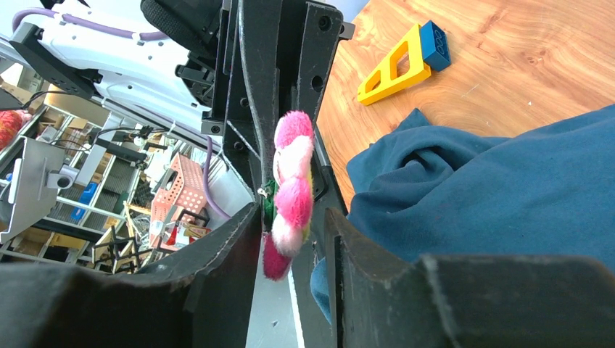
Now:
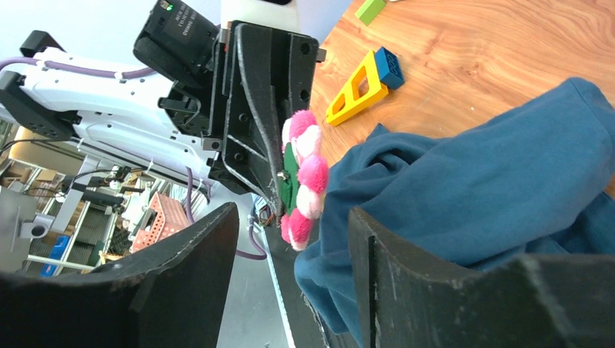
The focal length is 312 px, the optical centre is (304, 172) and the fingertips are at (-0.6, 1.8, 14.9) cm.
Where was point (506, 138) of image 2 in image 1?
[580, 151]
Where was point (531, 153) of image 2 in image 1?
[611, 174]
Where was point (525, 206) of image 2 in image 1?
[597, 242]
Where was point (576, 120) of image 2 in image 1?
out of view
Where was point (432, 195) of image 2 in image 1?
[478, 210]
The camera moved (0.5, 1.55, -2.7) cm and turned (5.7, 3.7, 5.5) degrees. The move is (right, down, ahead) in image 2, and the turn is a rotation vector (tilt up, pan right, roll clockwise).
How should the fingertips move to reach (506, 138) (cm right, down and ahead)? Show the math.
Match in image 1: (580, 151)
Lens distortion: small
Corrected for the turn = (580, 151) rotated by (-5.7, -3.7, -5.5) degrees = (543, 158)
Shift in x = 543 − 506 = 37 px
Pixels from centre = 543 − 304 = 239 px
Depth = (focal length × move right − pixels from centre × move ahead) ÷ shift = (312 × 0.5 − 239 × (-2.7)) ÷ 37 = (156 − (-645.3)) ÷ 37 = 801.3 ÷ 37 = 21.7 cm
Right of the camera ≈ 14.3 cm
Down from the camera ≈ -2.4 cm
From the fingertips = (right, down, depth) − fingertips = (14.3, -2.4, 21.7) − (-0.6, 1.8, 14.9) = (14.9, -4.2, 6.8) cm
Between the fingers? no
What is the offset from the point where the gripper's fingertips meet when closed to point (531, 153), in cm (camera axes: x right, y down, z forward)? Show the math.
Match in image 1: (611, 174)
Lens distortion: small
Corrected for the turn = (611, 174) rotated by (-5.7, -3.7, -5.5) degrees = (574, 177)
Shift in x = 574 − 531 = 43 px
Pixels from centre = 574 − 304 = 270 px
Depth = (focal length × move right − pixels from centre × move ahead) ÷ shift = (312 × 0.5 − 270 × (-2.7)) ÷ 43 = (156 − (-729)) ÷ 43 = 885 ÷ 43 = 20.6 cm
Right of the camera ≈ 15.2 cm
Down from the camera ≈ -1.3 cm
From the fingertips = (right, down, depth) − fingertips = (15.2, -1.3, 20.6) − (-0.6, 1.8, 14.9) = (15.8, -3.1, 5.7) cm
Between the fingers? no
